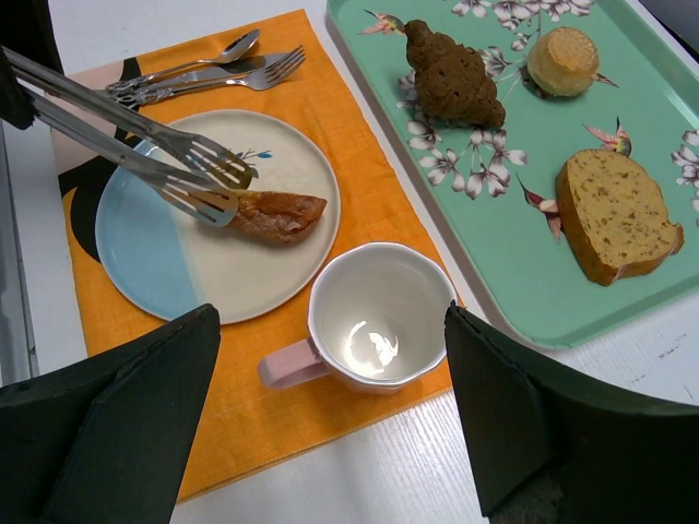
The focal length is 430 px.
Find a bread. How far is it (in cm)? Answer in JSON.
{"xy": [279, 214], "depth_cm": 34.2}
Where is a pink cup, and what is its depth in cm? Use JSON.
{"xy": [377, 317], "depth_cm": 32.7}
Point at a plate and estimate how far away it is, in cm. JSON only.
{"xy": [143, 251], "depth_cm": 36.0}
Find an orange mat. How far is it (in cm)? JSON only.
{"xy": [274, 405], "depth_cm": 31.8}
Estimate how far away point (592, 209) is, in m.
0.36
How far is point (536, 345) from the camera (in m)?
0.34
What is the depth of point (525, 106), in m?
0.43
